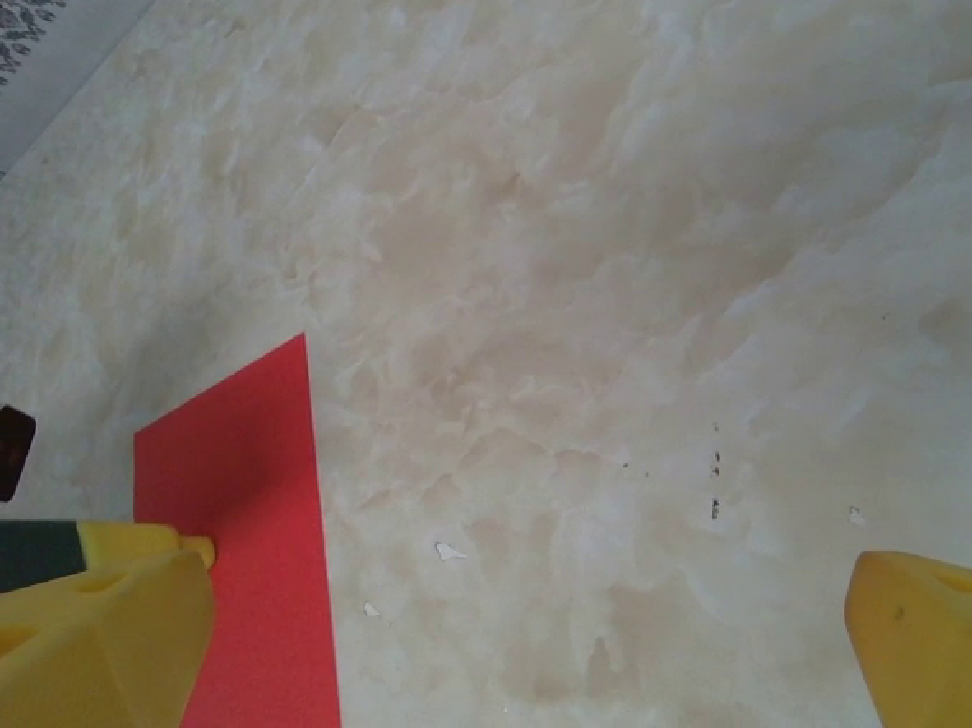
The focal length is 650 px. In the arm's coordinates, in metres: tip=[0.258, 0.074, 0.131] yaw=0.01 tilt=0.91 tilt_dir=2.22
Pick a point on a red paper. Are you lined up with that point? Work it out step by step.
Red paper: at (224, 465)
Going straight down, the gripper lands at: (781, 539)
Error right in the image ≈ -0.306 m
Error up in the image ≈ 0.030 m
Image right, in the arm's axes = (cos(yaw), sin(yaw)) = (cos(0.01), sin(0.01)) = (1.000, 0.010)
Image up, in the arm's axes = (-sin(yaw), cos(yaw)) = (-0.010, 1.000)
Move = error right × image right + error up × image up = -0.306 × (1.000, 0.010) + 0.030 × (-0.010, 1.000) = (-0.306, 0.027) m
New position = tip + move = (0.258, 0.074) + (-0.306, 0.027) = (-0.048, 0.101) m
Distance to move = √((-0.306)² + 0.027²) = 0.307 m
Lined up (within 0.02 m)? 0.307 ≥ 0.02, so no
